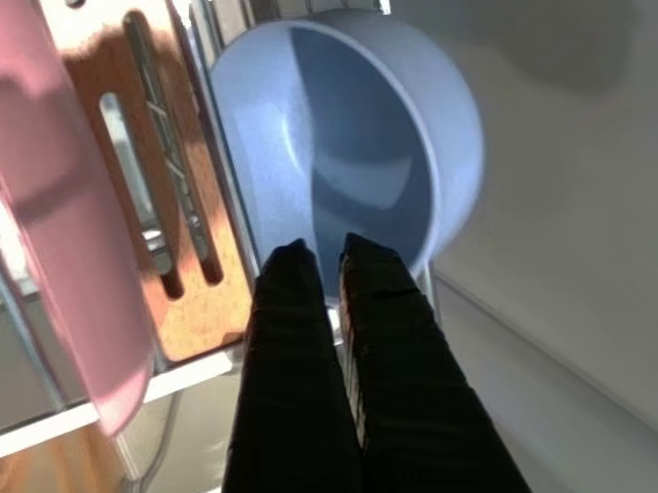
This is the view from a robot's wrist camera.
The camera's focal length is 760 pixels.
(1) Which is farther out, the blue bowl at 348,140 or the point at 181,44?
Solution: blue bowl at 348,140
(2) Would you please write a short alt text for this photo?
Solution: Gripper reaching towards kitchenware in a rack
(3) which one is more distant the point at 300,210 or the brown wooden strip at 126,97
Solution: point at 300,210
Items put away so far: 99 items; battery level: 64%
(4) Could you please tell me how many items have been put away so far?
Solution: So far, 99 items have been put away.
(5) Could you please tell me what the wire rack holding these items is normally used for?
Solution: It is normally used for holding dishes and kitchenware while they drain and dry.
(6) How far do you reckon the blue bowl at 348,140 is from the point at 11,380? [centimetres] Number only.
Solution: 19.1
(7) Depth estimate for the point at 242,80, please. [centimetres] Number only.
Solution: 33.0
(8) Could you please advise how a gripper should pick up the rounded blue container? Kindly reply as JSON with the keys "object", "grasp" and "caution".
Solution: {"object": "blue container", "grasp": "pinch the rim with one finger inside and one outside", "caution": "lift it gently clear of the rack wires"}
